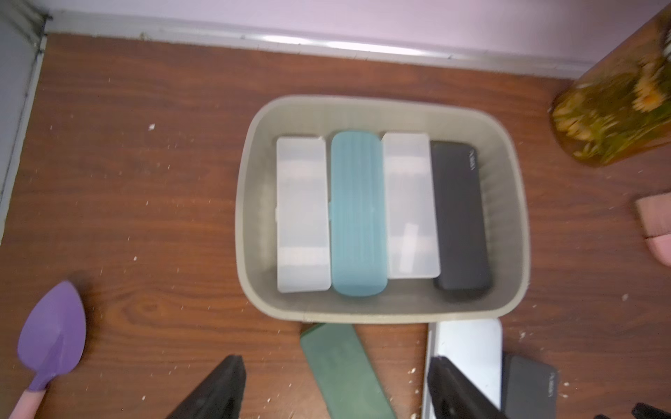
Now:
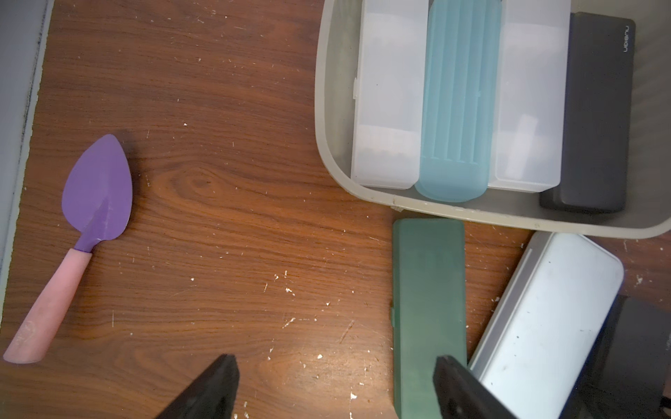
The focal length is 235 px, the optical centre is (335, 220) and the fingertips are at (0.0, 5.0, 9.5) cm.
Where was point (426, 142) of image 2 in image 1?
[336, 251]
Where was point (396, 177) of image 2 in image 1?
[313, 284]
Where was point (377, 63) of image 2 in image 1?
[290, 196]
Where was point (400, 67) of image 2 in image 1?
[308, 197]
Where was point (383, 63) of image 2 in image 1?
[295, 196]
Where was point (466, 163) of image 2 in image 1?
[369, 264]
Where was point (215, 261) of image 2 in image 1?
[165, 376]
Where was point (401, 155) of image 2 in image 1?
[315, 266]
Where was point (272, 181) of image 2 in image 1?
[213, 296]
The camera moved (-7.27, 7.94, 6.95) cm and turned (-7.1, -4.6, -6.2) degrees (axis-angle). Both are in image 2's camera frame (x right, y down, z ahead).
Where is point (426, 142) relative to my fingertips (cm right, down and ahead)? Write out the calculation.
Same point in image 1: (336, 251)
Lens distortion: small, but non-square pixels can throw off triangulation
Depth by eye ≈ 24.7 cm
Right of the camera ≈ 9.6 cm
Down from the camera ≈ -7.7 cm
Offset = (right, down, depth) - fingertips = (9.6, -7.7, 24.7) - (0.0, 5.0, 9.5) = (9.6, -12.7, 15.2) cm
Between the fingers? no
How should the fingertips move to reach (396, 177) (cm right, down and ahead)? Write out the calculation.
Same point in image 1: (313, 284)
Lens distortion: small, but non-square pixels can throw off triangulation
Depth by eye ≈ 23.9 cm
Right of the camera ≈ 6.2 cm
Down from the camera ≈ -4.2 cm
Offset = (right, down, depth) - fingertips = (6.2, -4.2, 23.9) - (0.0, 5.0, 9.5) = (6.2, -9.2, 14.4) cm
Between the fingers? no
